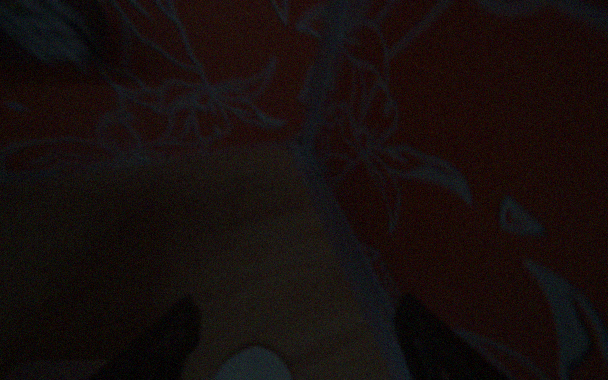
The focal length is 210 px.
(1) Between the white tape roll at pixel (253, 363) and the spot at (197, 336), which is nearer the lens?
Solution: Between the spot at (197, 336) and the white tape roll at pixel (253, 363), the one closer to the camera is the spot at (197, 336).
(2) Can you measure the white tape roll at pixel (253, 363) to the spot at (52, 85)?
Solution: A string stretched from the white tape roll at pixel (253, 363) to the spot at (52, 85) would measure 0.549 metres.
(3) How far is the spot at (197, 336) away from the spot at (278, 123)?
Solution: The spot at (197, 336) and the spot at (278, 123) sit about 0.551 metres from each other.
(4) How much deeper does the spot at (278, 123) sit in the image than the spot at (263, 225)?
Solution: The depth offset of the spot at (278, 123) relative to the spot at (263, 225) is 0.146 metres.
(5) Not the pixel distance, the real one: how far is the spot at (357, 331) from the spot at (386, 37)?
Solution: The straight-line distance between the spot at (357, 331) and the spot at (386, 37) is 0.452 metres.
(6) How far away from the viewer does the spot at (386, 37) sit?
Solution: The distance from the camera to the spot at (386, 37) comes out to 0.335 metres.
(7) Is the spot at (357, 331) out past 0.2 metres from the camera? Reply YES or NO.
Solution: YES
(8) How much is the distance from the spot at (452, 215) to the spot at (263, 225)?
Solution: distance from the spot at (452, 215) to the spot at (263, 225) is roughly 0.332 metres
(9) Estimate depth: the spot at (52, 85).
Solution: The distance between the lens and the spot at (52, 85) is 0.370 metres.
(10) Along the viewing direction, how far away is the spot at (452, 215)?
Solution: Seen from the camera, the spot at (452, 215) lies at a depth of 0.285 metres.
